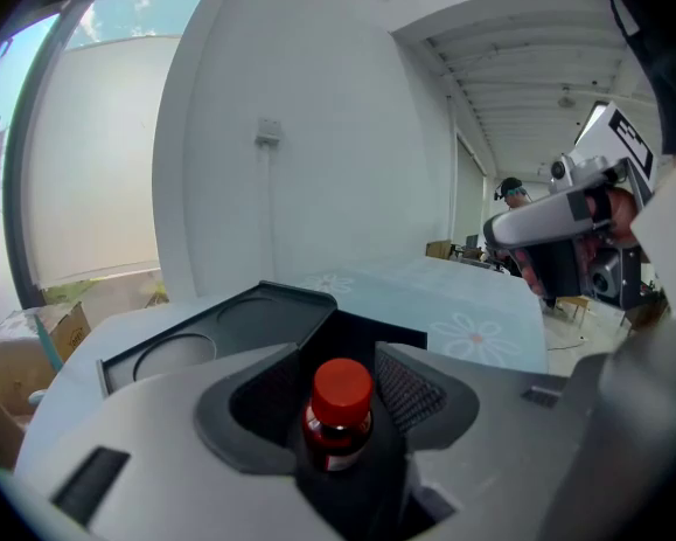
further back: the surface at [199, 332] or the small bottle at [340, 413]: surface at [199, 332]
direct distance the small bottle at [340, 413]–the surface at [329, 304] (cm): 17
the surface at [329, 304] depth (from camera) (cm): 23
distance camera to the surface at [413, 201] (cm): 117
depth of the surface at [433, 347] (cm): 24
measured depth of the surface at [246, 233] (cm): 56
